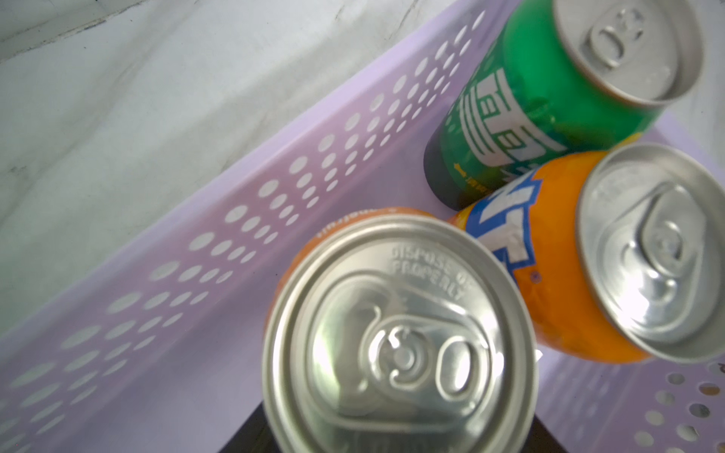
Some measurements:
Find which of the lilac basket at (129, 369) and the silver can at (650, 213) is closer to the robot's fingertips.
silver can
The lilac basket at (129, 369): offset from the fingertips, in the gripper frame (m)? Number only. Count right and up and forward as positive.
[-0.124, -0.029, 0.022]
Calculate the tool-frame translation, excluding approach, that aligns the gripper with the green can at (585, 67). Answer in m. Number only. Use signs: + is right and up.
[0.060, 0.094]
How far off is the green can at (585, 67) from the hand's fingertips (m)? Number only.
0.113
